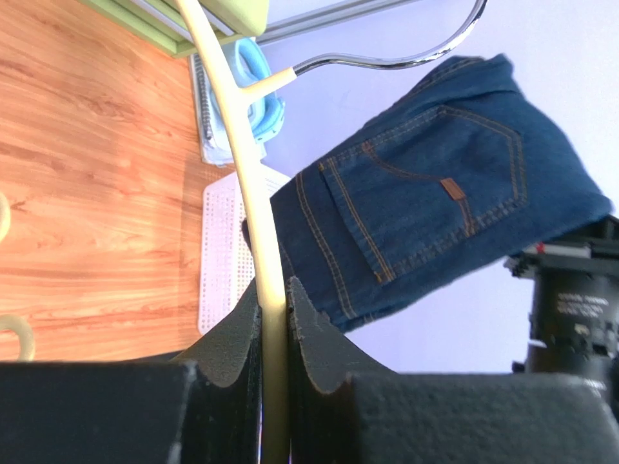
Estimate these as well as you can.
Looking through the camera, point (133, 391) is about 3.1 cm away.
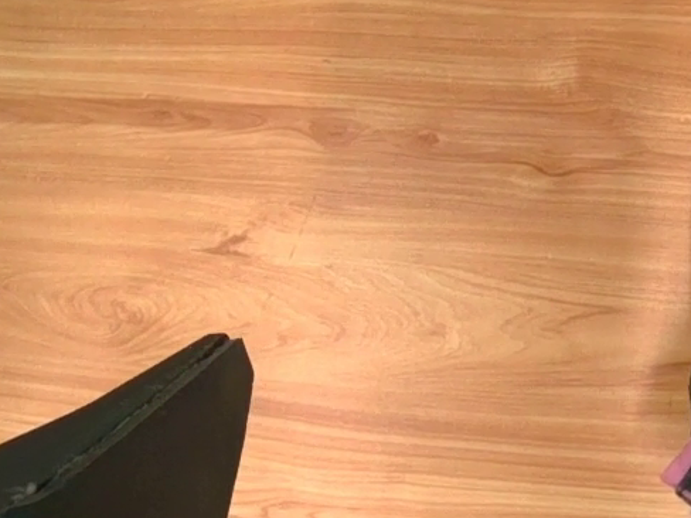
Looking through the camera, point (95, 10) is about 48.2 cm away.
